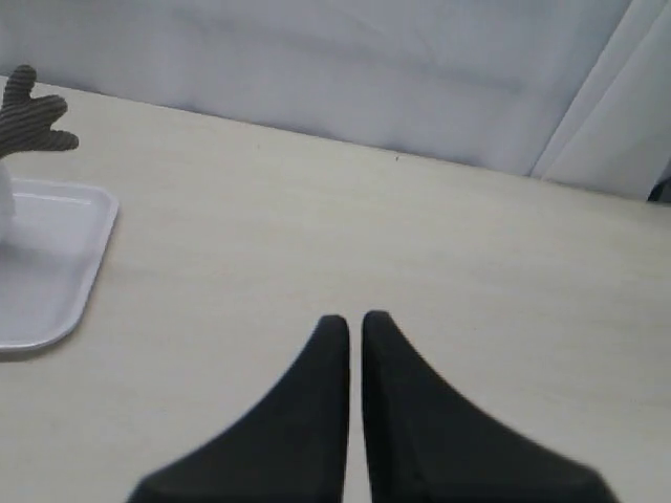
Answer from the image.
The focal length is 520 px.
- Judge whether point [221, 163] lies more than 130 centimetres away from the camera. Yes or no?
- No
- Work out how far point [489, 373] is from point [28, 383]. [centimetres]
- 31.5 centimetres
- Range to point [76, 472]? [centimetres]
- 27.1 centimetres
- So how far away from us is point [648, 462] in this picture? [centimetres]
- 36.9 centimetres
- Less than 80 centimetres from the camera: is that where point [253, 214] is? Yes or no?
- Yes
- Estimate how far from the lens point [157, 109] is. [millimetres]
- 656 millimetres
